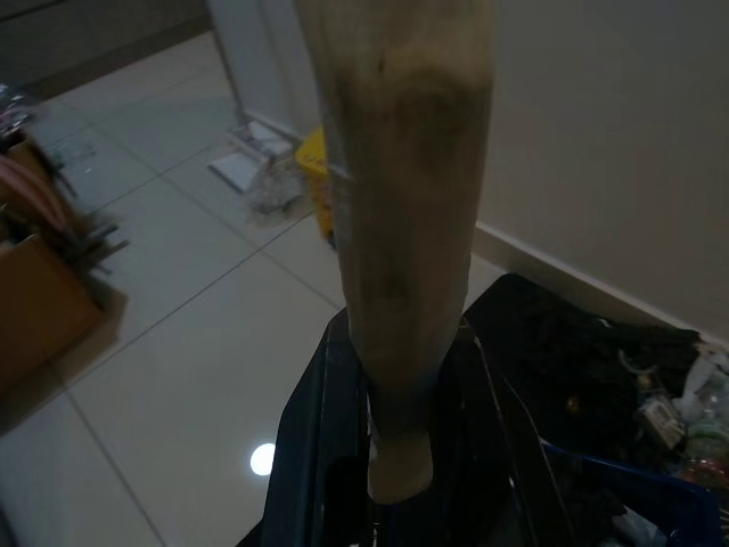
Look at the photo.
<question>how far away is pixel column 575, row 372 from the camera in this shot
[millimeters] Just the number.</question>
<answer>805</answer>
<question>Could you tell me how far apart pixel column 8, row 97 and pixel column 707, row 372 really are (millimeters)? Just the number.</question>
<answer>1622</answer>
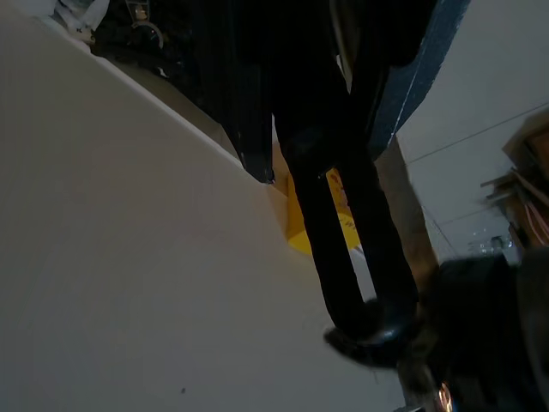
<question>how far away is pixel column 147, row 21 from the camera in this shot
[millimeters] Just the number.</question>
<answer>601</answer>
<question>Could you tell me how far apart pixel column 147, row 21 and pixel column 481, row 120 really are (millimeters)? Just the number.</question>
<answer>928</answer>
